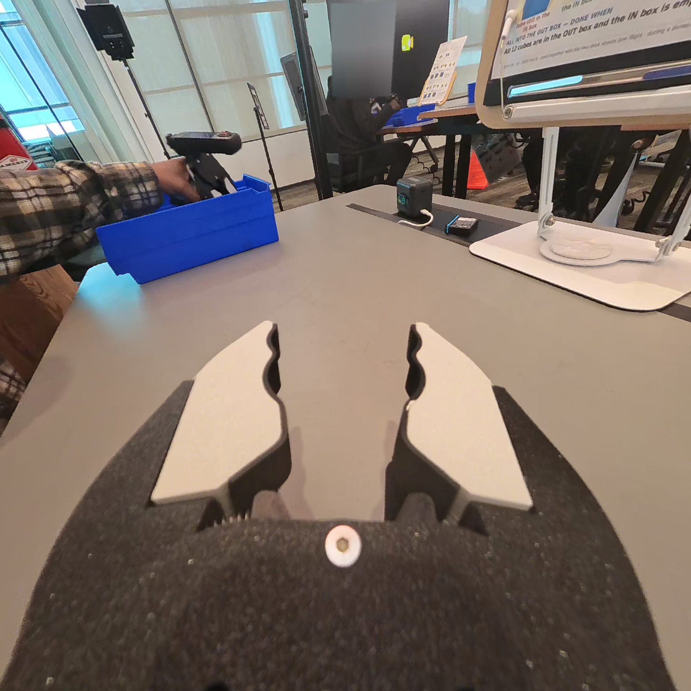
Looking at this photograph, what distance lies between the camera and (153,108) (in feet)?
12.272

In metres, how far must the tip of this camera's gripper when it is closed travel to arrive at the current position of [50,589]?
0.118

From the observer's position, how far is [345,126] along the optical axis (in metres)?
2.167

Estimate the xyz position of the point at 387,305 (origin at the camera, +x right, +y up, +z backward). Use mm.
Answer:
(49, 48, -345)

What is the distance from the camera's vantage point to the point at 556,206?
2156 millimetres

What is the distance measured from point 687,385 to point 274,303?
39.3 cm

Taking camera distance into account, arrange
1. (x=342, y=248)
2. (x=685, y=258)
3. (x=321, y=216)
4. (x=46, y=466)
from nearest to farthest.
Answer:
(x=46, y=466)
(x=685, y=258)
(x=342, y=248)
(x=321, y=216)

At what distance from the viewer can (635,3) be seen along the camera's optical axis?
9.01 inches

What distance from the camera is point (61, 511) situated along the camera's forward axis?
203 millimetres

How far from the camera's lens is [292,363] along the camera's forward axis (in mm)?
289

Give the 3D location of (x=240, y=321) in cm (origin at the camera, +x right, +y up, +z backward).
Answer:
(-13.2, 3.0, -36.5)

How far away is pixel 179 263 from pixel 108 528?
0.554 metres

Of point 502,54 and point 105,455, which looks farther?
point 502,54

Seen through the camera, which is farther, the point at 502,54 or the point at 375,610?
the point at 502,54

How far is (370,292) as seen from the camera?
1.231ft

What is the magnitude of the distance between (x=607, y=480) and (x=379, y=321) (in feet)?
0.717

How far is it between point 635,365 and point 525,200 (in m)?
3.173

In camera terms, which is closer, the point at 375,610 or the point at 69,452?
the point at 375,610

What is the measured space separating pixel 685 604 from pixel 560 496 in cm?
14.7

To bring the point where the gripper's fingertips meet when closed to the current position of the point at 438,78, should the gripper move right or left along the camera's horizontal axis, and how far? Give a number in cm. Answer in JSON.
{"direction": "right", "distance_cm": 79.1}

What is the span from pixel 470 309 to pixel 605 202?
1.880 m

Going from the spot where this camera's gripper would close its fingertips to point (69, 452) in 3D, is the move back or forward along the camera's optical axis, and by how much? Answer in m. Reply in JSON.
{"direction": "forward", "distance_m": 0.099}

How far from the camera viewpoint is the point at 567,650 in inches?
1.54

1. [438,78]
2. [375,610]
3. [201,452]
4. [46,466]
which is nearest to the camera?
[375,610]

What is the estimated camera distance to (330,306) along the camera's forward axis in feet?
1.185

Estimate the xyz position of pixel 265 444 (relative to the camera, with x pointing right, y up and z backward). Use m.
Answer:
(-0.019, -0.024, -0.070)

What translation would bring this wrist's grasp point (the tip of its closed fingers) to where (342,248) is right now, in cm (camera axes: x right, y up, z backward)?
(-0.6, 15.8, -36.0)
